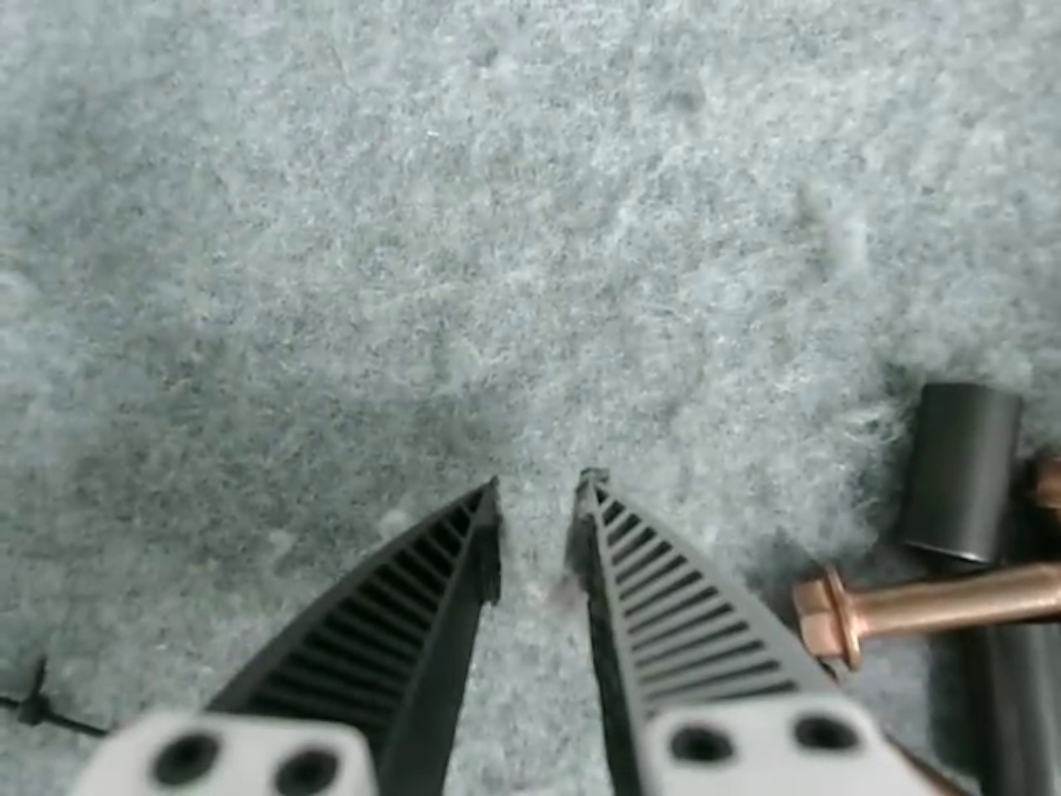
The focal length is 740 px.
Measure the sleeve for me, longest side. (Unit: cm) about 3.3 cm
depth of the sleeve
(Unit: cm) about 13.9 cm
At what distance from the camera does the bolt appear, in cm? about 13.5 cm
